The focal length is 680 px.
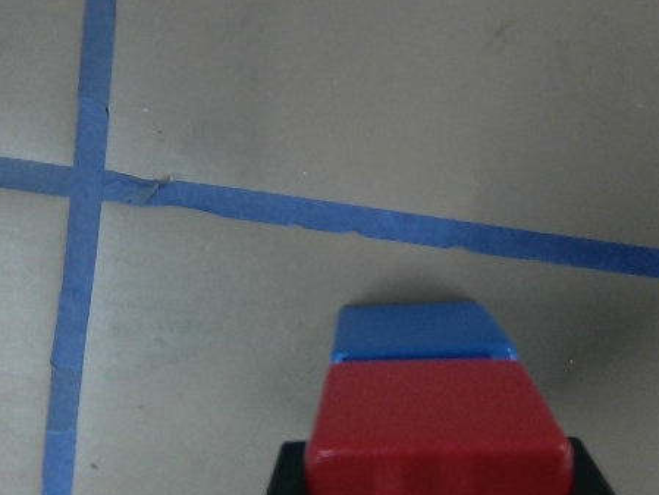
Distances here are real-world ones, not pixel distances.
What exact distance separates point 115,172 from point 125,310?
0.045 meters

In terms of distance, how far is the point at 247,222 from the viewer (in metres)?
0.224

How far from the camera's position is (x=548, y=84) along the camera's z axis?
0.700ft

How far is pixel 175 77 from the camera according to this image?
218 mm

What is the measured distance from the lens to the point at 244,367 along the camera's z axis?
232 mm

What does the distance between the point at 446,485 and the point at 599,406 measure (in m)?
0.125

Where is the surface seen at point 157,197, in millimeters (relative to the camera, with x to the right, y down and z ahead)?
(-55, -16, 224)

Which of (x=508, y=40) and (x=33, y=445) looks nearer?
(x=508, y=40)

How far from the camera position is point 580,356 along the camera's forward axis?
0.227m

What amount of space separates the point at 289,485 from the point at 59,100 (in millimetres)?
148

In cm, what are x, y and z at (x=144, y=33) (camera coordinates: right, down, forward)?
(-5.8, -6.7, 21.6)

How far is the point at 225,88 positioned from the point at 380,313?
8.6cm

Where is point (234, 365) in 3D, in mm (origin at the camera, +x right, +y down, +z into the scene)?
(-32, 39, 232)

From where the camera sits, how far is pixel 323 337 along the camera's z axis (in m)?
0.229

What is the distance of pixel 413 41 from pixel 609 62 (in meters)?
0.063

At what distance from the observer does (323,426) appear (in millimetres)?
139

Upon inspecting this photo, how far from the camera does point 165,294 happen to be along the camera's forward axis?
229mm

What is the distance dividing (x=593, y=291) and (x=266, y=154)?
11.7cm

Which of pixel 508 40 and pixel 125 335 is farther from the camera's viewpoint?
pixel 125 335

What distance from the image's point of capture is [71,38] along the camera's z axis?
0.217 m
